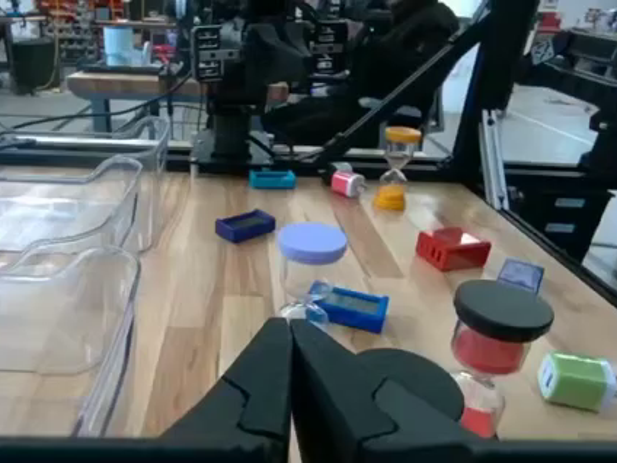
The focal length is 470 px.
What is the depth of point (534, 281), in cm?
41.7
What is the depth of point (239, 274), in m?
0.397
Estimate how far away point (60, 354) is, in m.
0.303
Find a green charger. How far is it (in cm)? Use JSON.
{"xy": [578, 379], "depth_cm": 28.4}
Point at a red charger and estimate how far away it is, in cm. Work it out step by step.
Location: (448, 246)
Opposite edges: (416, 248), (489, 248)
Size in the image = 489 - 416 = 73 px
Real size ≈ 7.0 cm
Depth = focal length * real size / size in the image = 470 * 7.0 / 73 = 45.1 cm
